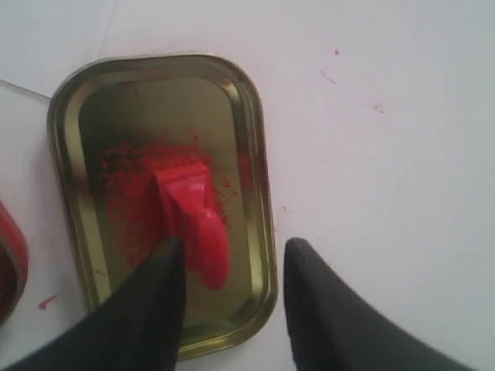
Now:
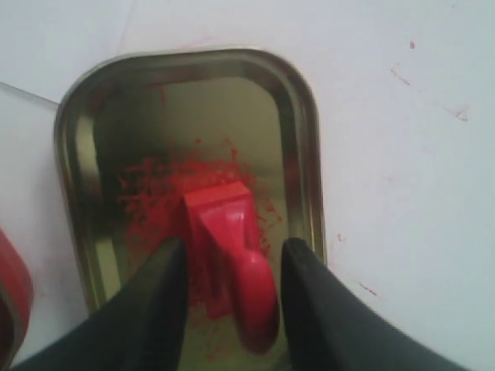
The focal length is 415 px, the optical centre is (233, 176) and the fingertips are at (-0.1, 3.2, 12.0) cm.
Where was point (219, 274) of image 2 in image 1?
[184, 235]
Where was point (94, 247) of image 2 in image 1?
[79, 215]
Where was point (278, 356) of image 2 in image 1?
[239, 306]
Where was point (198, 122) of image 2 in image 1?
[165, 114]
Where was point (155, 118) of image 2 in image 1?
[130, 110]
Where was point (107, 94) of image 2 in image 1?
[90, 90]
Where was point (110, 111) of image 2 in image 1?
[92, 104]
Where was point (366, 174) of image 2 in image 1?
[304, 157]
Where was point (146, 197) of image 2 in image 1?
[123, 175]
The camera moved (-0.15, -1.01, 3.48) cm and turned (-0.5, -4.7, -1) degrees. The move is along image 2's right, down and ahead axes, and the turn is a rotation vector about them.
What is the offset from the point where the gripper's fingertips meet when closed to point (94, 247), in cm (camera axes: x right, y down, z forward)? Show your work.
Match in image 1: (79, 215)
Lens distortion: small
Without the rotation = (79, 215) rotated by (0.5, 4.7, 1) degrees = (116, 208)
Shift in y = 208 - 247 = -39 px
Pixels from centre = 208 - 176 = 32 px
Depth = (focal length · move down - pixels from centre · move ahead) / shift = (415 · (-1.01) - 32 · 3.48) / (-39) = (-419.15 - 111.36) / (-39) = -530.51 / (-39) = 13.6 cm
Right of the camera = (x - centre x) · depth / focal length = (94 - 233) · 13.6 / 415 = -4.6 cm
Down from the camera = (y - centre y) · depth / focal length = (247 - 176) · 13.6 / 415 = 2.3 cm
From the fingertips = (right, down, depth) - fingertips = (-4.6, 2.3, 13.6) - (-0.1, 3.2, 12.0) = (-4.5, -0.9, 1.6) cm
Would closing now pinch that exact spot? no
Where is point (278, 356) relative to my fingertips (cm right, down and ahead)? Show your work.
Match in image 1: (239, 306)
Lens distortion: small
Without the rotation = (239, 306) rotated by (0.5, 4.7, 1) degrees = (271, 303)
Shift in y = 303 - 356 = -53 px
Pixels from centre = 303 - 176 = 127 px
Depth = (focal length · move down - pixels from centre · move ahead) / shift = (415 · (-1.01) - 127 · 3.48) / (-53) = (-419.15 - 441.96) / (-53) = -861.11 / (-53) = 16.2 cm
Right of the camera = (x - centre x) · depth / focal length = (278 - 233) · 16.2 / 415 = 1.8 cm
Down from the camera = (y - centre y) · depth / focal length = (356 - 176) · 16.2 / 415 = 7.0 cm
From the fingertips = (right, down, depth) - fingertips = (1.8, 7.0, 16.2) - (-0.1, 3.2, 12.0) = (1.9, 3.8, 4.2) cm
Would closing now pinch that exact spot? no
